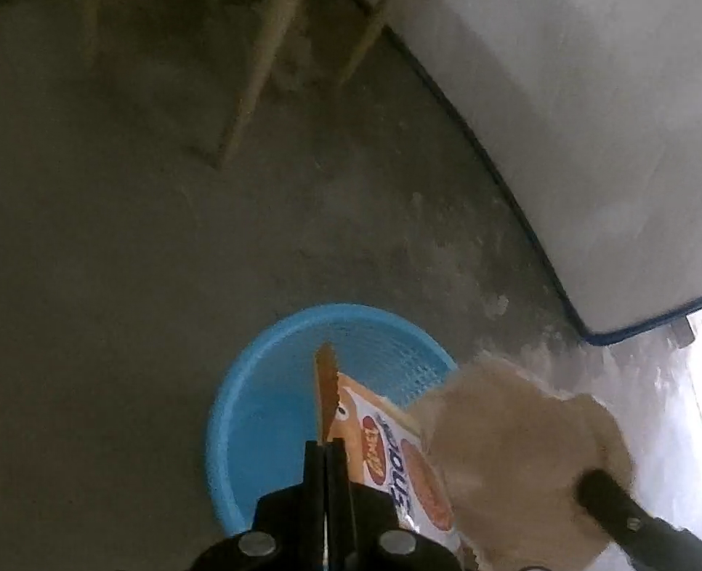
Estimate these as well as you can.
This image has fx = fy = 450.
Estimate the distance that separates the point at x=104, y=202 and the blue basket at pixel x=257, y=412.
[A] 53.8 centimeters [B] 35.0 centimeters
[B] 35.0 centimeters

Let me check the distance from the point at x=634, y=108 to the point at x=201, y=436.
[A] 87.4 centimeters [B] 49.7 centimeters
[A] 87.4 centimeters

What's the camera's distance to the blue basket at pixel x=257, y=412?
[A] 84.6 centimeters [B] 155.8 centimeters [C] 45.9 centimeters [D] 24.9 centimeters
[C] 45.9 centimeters

